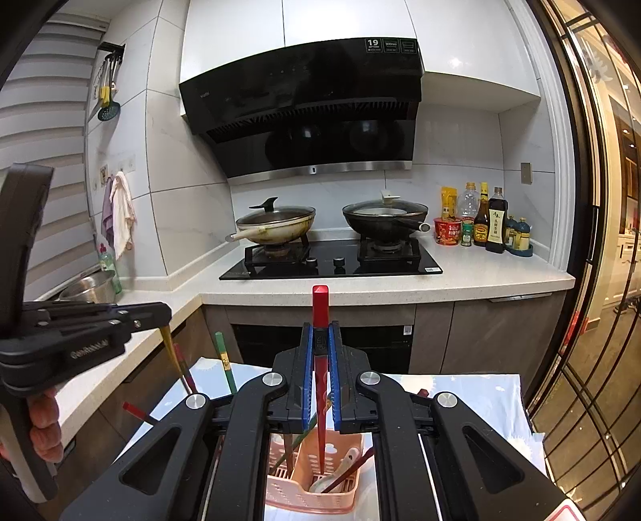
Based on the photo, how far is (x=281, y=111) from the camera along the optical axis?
754mm

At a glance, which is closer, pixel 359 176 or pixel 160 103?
pixel 160 103

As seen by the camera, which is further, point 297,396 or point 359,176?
point 359,176

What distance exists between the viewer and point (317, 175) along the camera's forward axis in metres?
1.122

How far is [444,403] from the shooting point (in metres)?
0.061

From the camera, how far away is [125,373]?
403 mm

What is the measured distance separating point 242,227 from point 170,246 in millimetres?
283

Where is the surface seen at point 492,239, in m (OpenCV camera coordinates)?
(0.698, -0.122, 0.837)

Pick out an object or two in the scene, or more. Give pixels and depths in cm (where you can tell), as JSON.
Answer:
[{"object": "pink slotted plastic basket", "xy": [309, 497]}, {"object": "long red chopstick", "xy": [319, 317], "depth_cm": 11.5}, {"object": "white spoon", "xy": [341, 469], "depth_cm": 21.1}, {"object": "golden-brown utensil handle", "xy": [170, 349]}]

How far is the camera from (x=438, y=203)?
108.2 centimetres

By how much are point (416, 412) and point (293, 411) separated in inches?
1.56

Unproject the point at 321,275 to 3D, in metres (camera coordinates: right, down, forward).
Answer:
(0.000, 0.020, 0.780)

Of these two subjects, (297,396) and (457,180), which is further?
(457,180)

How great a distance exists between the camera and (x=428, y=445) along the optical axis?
0.058 meters

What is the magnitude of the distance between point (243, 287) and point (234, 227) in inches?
24.40

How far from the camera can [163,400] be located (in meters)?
0.379

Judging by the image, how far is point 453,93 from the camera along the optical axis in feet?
2.374

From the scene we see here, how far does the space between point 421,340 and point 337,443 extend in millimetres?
578
